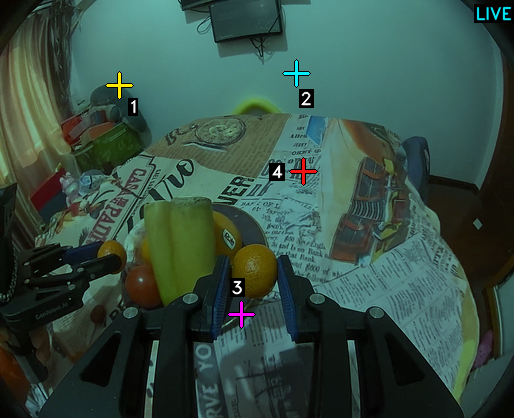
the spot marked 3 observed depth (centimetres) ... 18.0
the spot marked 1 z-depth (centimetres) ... 109.6
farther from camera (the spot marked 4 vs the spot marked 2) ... spot marked 2
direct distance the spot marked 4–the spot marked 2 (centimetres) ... 94.4
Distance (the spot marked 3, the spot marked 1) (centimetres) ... 180.5
